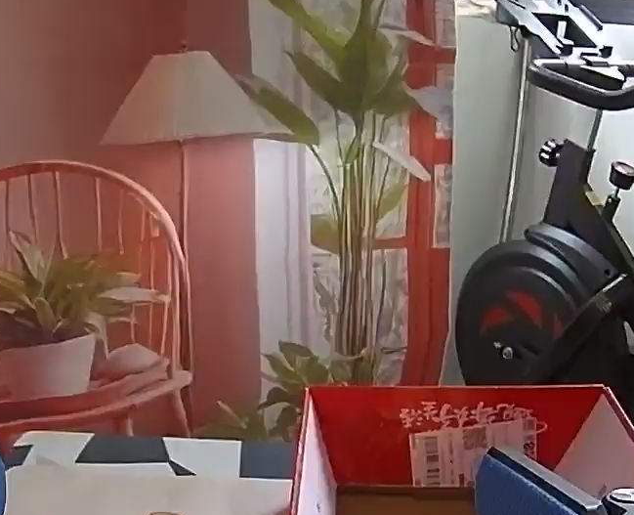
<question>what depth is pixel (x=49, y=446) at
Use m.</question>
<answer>About 0.751 m.</answer>
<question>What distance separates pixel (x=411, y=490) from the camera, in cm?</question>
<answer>Looks like 67.1 cm.</answer>
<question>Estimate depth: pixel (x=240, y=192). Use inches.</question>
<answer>I'd say 38.0 in.</answer>
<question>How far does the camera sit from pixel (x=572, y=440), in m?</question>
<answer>About 0.645 m.</answer>
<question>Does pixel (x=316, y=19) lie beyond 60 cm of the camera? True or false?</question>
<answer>True</answer>
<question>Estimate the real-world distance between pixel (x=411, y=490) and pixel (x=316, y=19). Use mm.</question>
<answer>About 615 mm apart.</answer>
